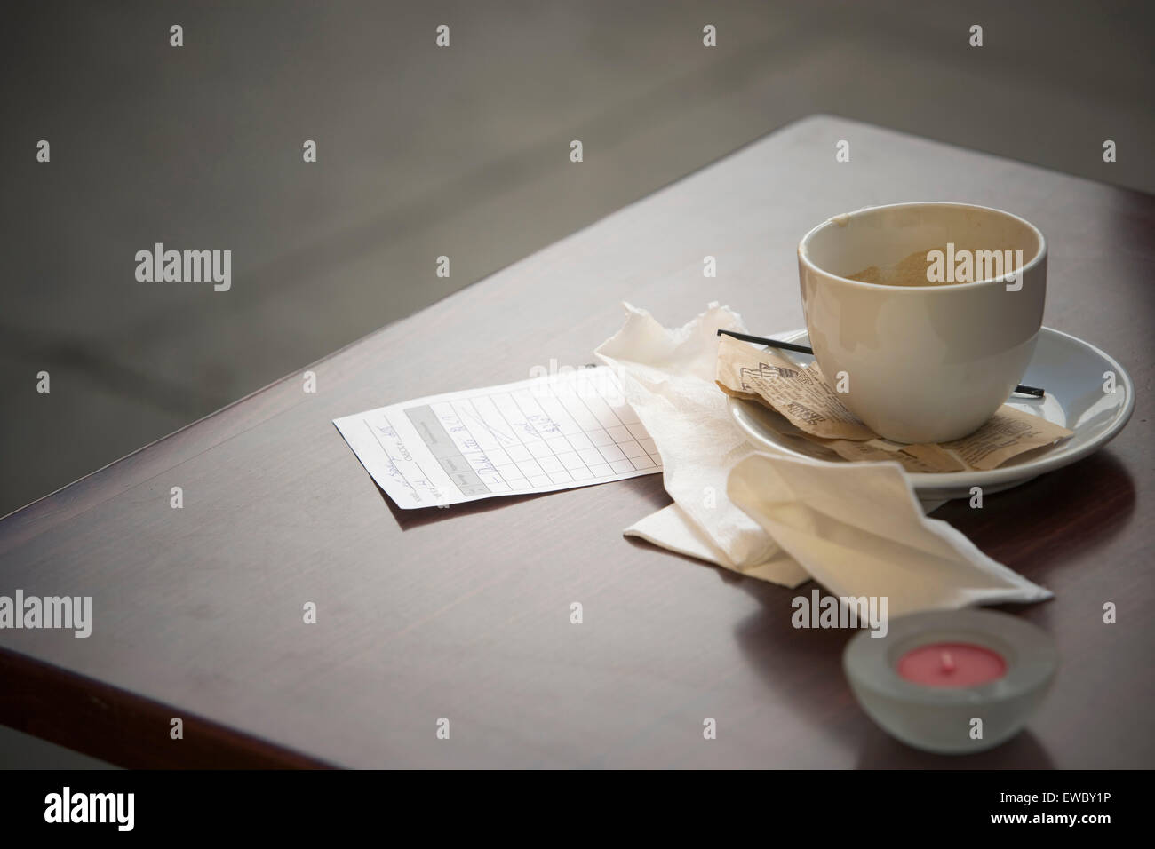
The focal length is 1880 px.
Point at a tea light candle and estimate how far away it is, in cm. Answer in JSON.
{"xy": [951, 677], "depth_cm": 60.2}
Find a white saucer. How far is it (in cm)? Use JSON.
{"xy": [1059, 407], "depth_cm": 76.6}
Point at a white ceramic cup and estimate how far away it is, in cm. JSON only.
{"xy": [920, 325], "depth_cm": 70.4}
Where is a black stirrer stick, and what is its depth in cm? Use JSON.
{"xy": [809, 350], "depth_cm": 79.6}
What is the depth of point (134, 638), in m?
0.683
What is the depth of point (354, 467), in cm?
78.3
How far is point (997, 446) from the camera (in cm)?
72.7
